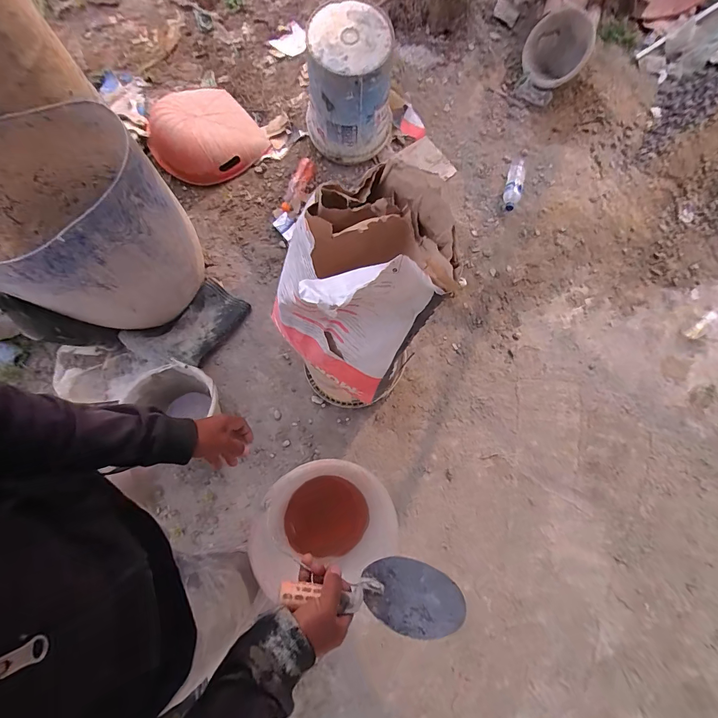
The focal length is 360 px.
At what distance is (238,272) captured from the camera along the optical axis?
4.401 feet

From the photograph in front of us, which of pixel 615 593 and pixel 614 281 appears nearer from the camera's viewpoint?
pixel 615 593

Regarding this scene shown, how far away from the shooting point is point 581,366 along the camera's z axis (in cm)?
131.9

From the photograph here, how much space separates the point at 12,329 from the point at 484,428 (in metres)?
1.660

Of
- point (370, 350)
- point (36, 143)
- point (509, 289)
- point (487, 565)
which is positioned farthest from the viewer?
point (509, 289)

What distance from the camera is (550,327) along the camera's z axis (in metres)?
1.346

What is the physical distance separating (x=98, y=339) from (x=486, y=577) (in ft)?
4.850

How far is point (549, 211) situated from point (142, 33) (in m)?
1.905

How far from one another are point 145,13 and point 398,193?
6.312 ft

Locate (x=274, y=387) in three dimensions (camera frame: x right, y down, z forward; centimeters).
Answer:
(-29.3, 9.7, 125.9)

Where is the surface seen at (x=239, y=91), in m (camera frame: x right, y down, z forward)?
(-0.488, -1.093, 1.488)

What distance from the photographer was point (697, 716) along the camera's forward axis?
111.6 centimetres

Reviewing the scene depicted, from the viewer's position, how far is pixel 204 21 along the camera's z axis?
1567mm

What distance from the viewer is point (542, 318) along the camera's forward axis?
53.28 inches

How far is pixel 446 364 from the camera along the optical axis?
4.197ft

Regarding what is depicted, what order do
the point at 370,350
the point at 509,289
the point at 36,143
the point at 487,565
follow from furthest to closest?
the point at 509,289 > the point at 487,565 > the point at 36,143 > the point at 370,350

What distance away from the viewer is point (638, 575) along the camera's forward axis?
1.216 metres

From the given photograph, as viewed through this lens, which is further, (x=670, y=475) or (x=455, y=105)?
(x=455, y=105)

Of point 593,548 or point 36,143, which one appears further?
point 593,548

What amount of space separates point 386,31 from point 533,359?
44.46 inches

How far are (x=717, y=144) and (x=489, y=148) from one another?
3.169 ft

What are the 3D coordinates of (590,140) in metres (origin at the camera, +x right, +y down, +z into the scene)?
(0.957, -0.901, 1.500)

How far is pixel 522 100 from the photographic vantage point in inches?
58.71
